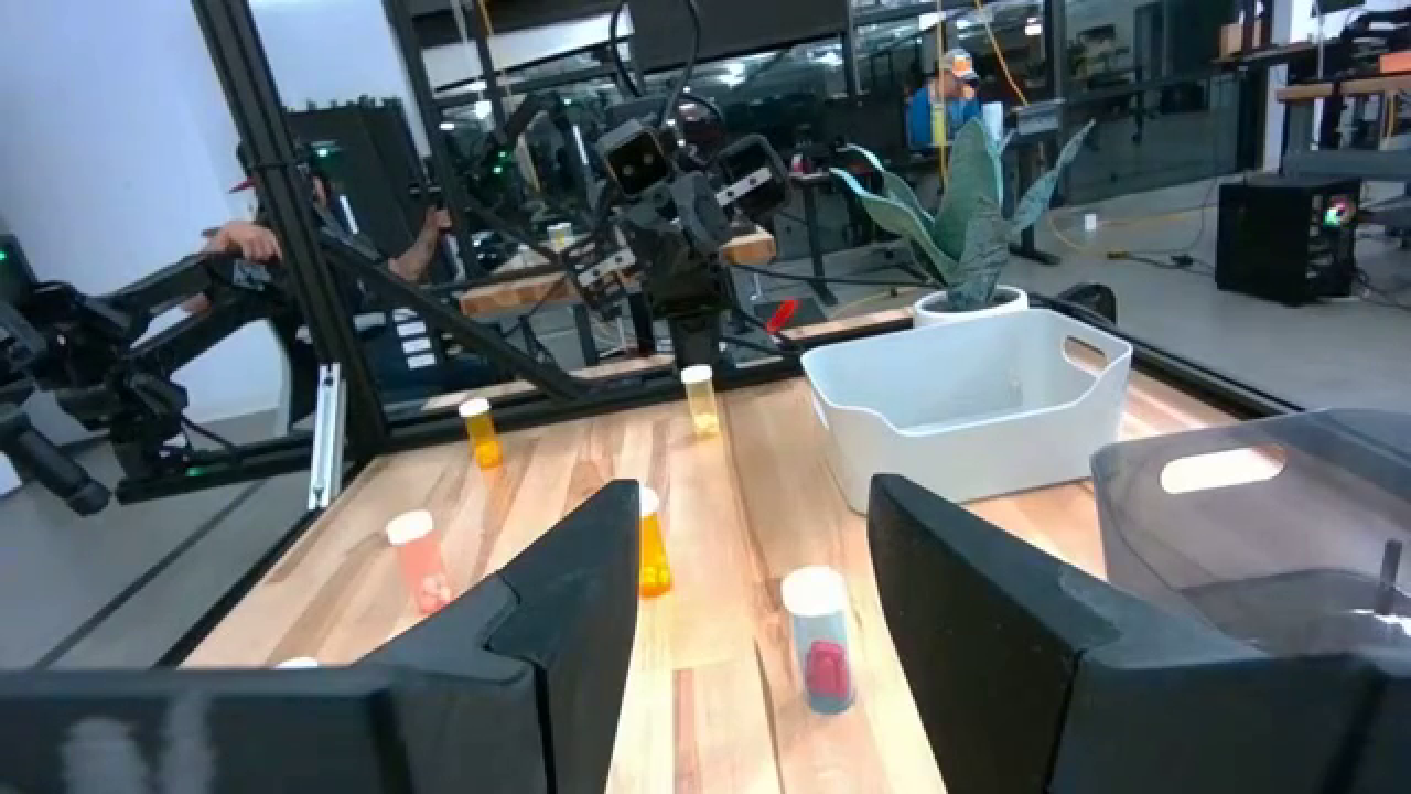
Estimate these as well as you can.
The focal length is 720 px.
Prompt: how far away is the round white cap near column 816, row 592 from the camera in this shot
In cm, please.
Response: 30.9cm

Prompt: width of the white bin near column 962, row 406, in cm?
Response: 18.0cm

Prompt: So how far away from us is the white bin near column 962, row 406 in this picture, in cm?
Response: 56.6cm

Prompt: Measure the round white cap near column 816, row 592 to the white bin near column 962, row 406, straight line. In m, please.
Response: 0.311m

